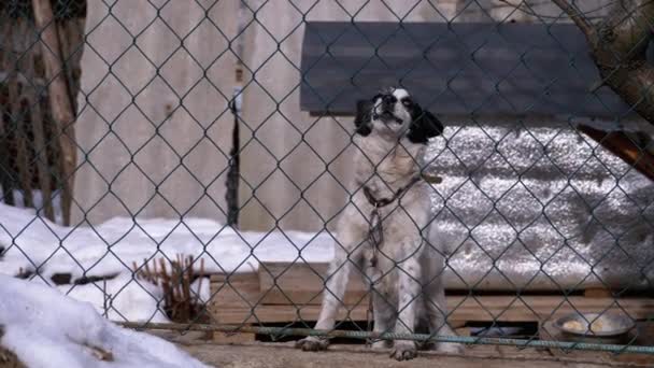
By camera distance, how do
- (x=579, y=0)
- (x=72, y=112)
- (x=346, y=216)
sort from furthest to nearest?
1. (x=72, y=112)
2. (x=579, y=0)
3. (x=346, y=216)

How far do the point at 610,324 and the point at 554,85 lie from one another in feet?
3.81

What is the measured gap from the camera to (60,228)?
1287cm

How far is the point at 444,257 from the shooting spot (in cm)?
871

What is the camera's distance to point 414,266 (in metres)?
8.59

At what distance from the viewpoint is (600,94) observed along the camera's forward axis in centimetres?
970

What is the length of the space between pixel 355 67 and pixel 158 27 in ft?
12.8

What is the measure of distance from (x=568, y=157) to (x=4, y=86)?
711cm

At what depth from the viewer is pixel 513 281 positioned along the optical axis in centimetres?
1056

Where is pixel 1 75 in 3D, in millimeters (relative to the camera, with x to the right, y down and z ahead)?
(-2618, -870, 17062)

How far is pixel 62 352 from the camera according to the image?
5.07m

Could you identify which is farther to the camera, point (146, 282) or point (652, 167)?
point (146, 282)

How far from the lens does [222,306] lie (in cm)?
999

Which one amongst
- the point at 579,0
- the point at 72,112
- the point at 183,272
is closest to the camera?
the point at 183,272

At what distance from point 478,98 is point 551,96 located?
0.33 metres

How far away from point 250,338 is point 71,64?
20.2ft

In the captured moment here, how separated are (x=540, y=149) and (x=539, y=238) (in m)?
0.47

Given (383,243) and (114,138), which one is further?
(114,138)

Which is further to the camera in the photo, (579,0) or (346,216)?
(579,0)

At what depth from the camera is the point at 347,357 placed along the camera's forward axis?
6855 millimetres

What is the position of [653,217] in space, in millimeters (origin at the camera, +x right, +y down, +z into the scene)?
(1617, 168, 10508)

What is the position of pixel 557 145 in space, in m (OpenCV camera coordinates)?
(1.14, -0.19, 10.45)

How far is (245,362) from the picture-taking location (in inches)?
264
